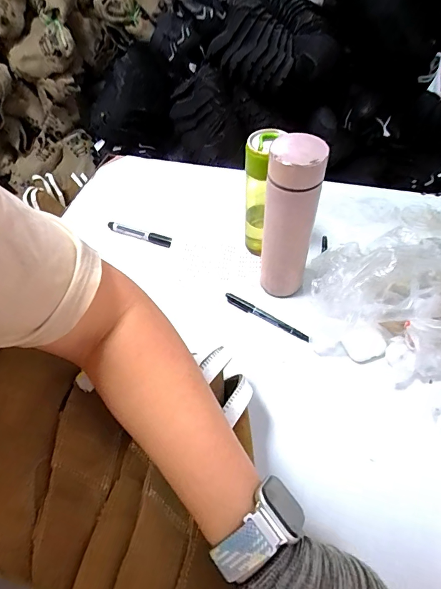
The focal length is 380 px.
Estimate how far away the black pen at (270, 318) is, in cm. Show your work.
Edges: (225, 296), (309, 338)
Physical size parallel to the image plane ≈ 13.7 cm
Size in pixels = √((309 − 225)² + (338 − 296)²) = 94 px
Distance = focal length × physical size ÷ size in pixels = 380 × 13.7 ÷ 94 = 55.4 cm
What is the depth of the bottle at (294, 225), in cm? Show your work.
Edges: (303, 133), (269, 295)
Physical size parallel to the image plane ≈ 20.8 cm
Size in pixels = √((303 − 269)² + (295 − 133)²) = 166 px
Distance = focal length × physical size ÷ size in pixels = 380 × 20.8 ÷ 166 = 47.6 cm
